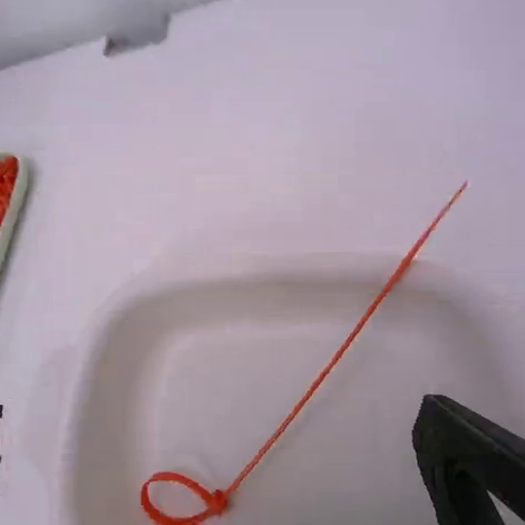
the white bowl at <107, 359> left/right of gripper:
left
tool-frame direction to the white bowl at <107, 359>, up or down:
down
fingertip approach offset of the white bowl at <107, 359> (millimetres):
111
